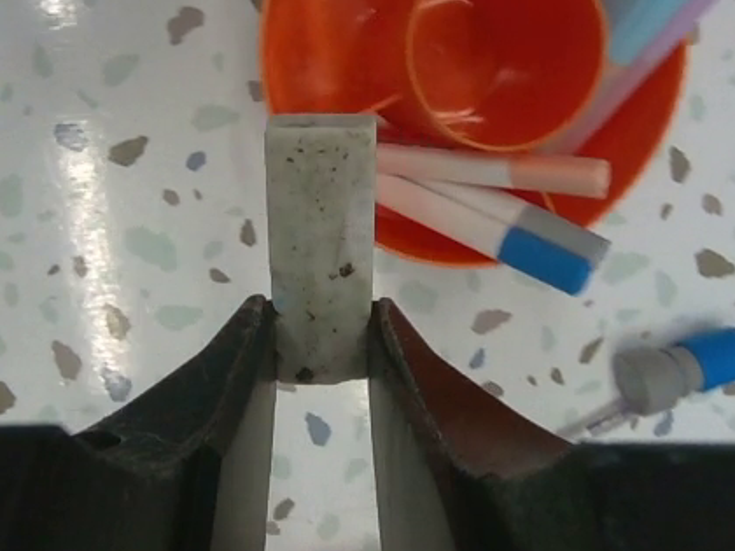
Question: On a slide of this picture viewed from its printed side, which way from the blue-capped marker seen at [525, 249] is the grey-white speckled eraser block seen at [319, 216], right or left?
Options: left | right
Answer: left

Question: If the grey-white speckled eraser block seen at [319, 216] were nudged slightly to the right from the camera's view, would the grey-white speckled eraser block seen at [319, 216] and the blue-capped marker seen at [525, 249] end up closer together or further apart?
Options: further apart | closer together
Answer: closer together

